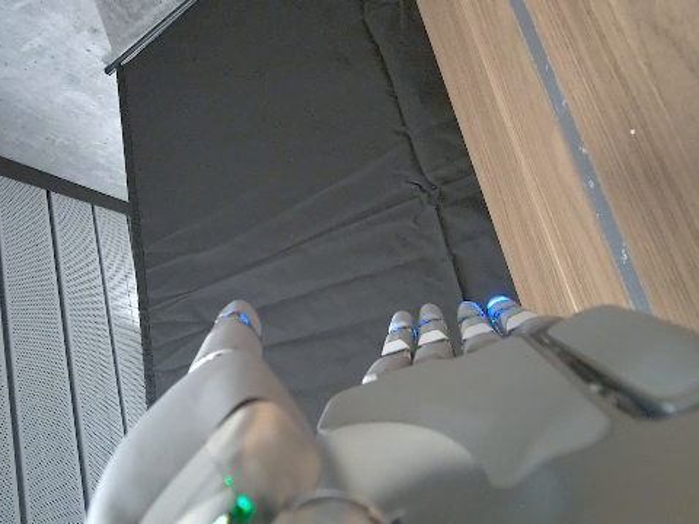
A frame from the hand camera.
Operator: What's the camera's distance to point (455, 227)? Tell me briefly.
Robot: Relative to the camera, point (455, 227) sits at a depth of 61.0 cm.
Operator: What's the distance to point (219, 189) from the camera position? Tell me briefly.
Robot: Relative to the camera, point (219, 189) sits at a depth of 81.9 cm.
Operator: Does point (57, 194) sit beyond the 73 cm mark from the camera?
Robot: yes
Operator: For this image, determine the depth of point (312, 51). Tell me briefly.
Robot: From the lens, point (312, 51) is about 76.6 cm away.
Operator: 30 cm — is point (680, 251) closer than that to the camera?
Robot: yes
